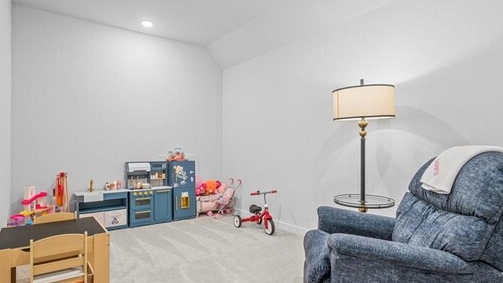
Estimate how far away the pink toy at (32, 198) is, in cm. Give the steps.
Edge pixels: (21, 204), (47, 192)
True size ≈ 32.1 cm
Size in pixels = √((47 - 21)² + (204 - 192)²) = 29 px
Focal length ≈ 300 px
Depth = focal length · true size / size in pixels = 300 · 32.1 / 29 = 332.1 cm
